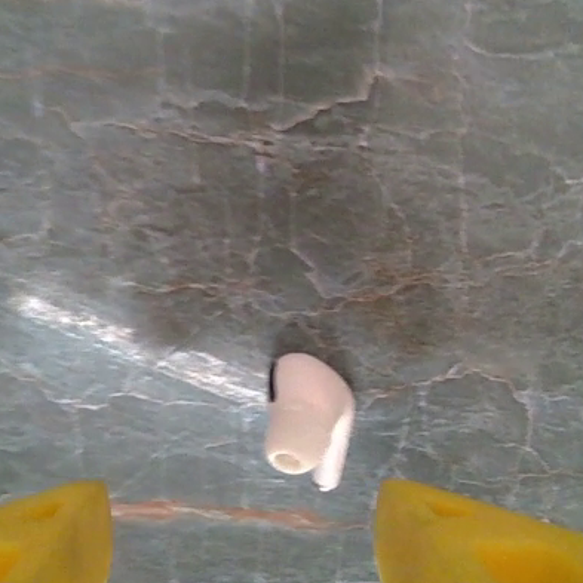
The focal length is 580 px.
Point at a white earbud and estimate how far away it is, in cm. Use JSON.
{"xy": [312, 405], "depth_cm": 10.8}
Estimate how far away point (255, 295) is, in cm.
11.5
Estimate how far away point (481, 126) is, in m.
0.10
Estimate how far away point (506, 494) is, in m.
0.13
